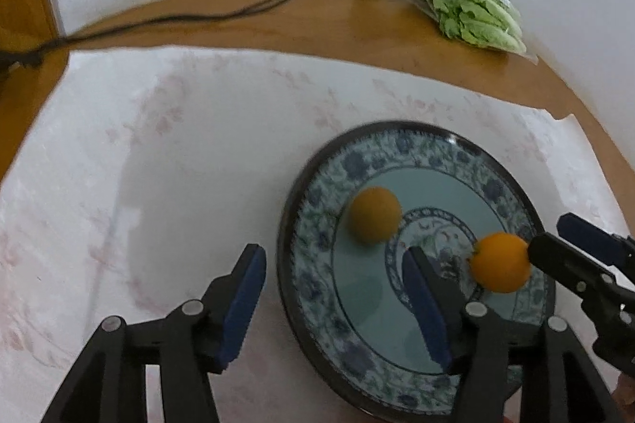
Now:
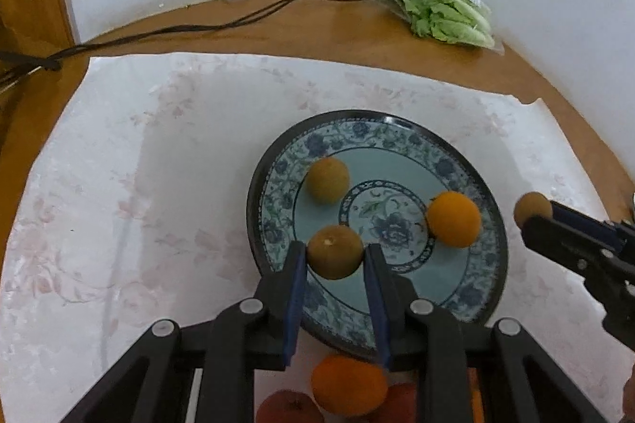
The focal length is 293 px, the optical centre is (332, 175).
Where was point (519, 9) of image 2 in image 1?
[546, 13]
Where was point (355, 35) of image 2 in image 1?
[380, 32]
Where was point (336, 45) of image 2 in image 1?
[359, 44]
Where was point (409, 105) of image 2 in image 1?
[445, 121]
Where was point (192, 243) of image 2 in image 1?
hidden
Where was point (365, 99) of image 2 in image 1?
[397, 113]
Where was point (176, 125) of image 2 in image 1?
[161, 143]
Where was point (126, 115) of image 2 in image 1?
[103, 126]
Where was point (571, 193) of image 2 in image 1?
[603, 224]
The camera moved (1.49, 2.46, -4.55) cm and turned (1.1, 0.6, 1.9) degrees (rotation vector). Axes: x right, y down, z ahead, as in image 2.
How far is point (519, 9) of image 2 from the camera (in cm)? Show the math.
In image 1: (546, 13)
Lens distortion: too large to triangulate
Depth ≈ 46.9 cm
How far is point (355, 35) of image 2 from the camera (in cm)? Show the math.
In image 1: (380, 32)
Lens distortion: too large to triangulate
Depth ≈ 34.6 cm
